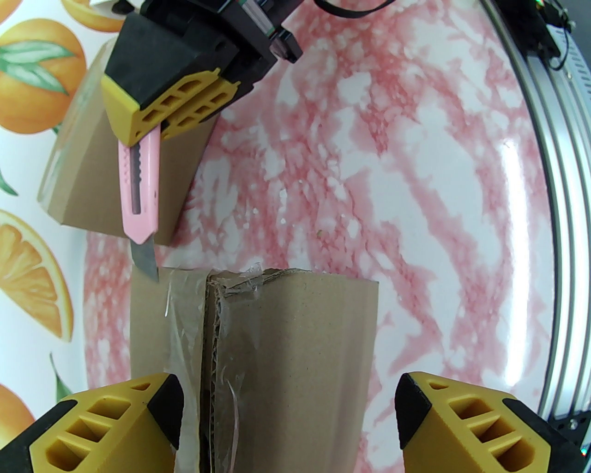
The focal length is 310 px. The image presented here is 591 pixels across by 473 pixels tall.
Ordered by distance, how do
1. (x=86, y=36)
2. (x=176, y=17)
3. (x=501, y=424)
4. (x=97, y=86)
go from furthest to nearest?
1. (x=86, y=36)
2. (x=97, y=86)
3. (x=176, y=17)
4. (x=501, y=424)

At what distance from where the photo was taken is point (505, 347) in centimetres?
21.7

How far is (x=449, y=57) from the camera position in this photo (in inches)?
10.80

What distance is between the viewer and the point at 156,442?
68 mm

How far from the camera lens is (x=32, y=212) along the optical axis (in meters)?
0.410

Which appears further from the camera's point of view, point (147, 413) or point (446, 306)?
point (446, 306)

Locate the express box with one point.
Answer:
(295, 341)

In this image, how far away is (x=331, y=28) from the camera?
34.4 cm

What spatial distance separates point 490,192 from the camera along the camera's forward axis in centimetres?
24.5

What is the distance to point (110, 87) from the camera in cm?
11.3

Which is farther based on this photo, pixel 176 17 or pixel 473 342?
pixel 473 342

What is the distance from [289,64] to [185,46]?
0.298 m

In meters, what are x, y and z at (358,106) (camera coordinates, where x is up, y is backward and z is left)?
(0.145, -0.313, -0.078)

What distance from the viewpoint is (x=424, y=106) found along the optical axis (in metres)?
0.282

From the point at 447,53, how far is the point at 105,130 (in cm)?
38.5

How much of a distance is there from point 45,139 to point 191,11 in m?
0.533

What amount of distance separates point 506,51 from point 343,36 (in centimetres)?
21.5

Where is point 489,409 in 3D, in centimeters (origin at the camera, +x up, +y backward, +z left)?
(-4.6, -5.8, -5.4)

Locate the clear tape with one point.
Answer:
(184, 314)

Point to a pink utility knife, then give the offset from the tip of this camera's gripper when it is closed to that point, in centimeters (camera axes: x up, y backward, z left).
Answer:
(139, 184), offset (7.4, -5.9, 7.4)
